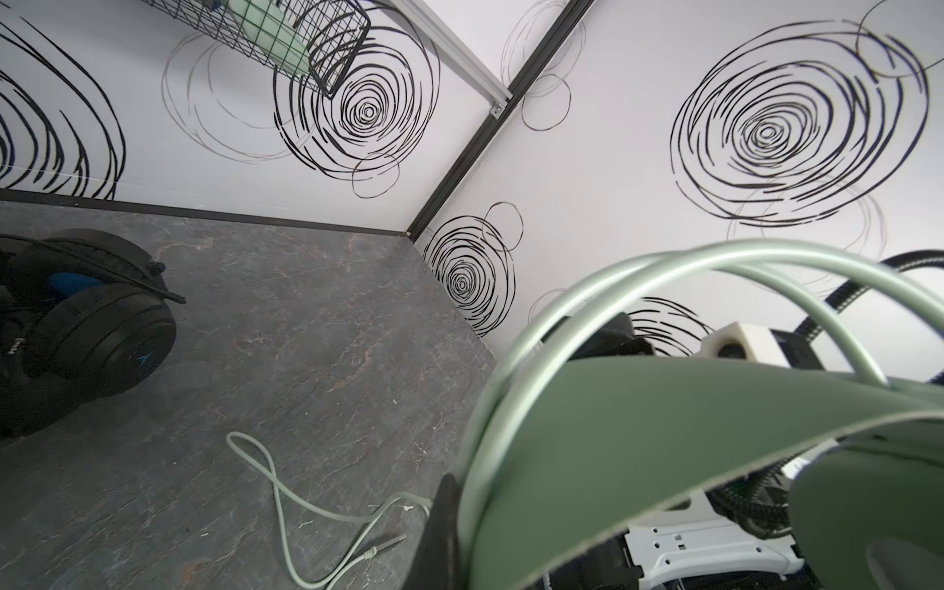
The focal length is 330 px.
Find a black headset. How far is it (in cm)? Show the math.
Pixel: (86, 320)
Opposite edges: (92, 229), (92, 398)
Apparent span = 398 - 229 = 169 px
Real span ≈ 14.9 cm
Distance from the camera = focal length · real span / apparent span = 330 · 14.9 / 169 = 29.1 cm
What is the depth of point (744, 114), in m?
0.593
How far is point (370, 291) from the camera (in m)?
0.682
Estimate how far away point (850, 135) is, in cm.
52.9
